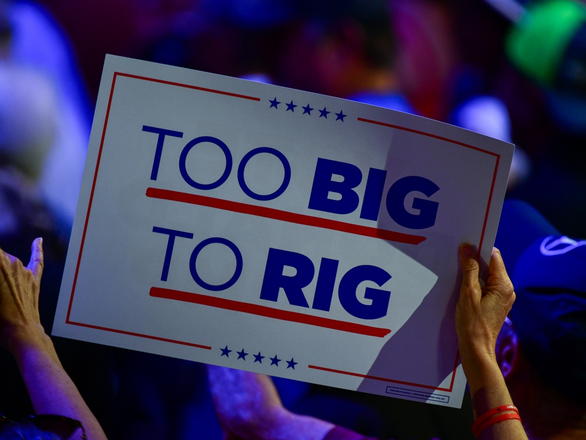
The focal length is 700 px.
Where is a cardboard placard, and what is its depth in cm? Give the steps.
Location: (277, 232)
Edge pixels: (81, 197), (485, 263)
Apparent span = √((485 - 81)² + (263 - 197)²) = 409 px
True span ≈ 49.0 cm
Depth = focal length × true span / apparent span = 700 × 49.0 / 409 = 83.9 cm
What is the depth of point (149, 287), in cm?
83.6
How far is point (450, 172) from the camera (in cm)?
84.7
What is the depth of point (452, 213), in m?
0.848
